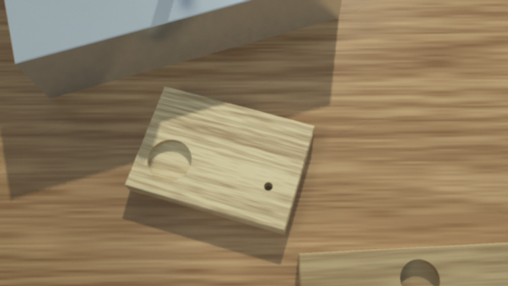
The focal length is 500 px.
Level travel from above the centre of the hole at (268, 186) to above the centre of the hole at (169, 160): 2 in
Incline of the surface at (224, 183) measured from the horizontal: 0 deg
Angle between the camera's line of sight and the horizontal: 69 deg
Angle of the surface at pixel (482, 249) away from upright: 90 deg
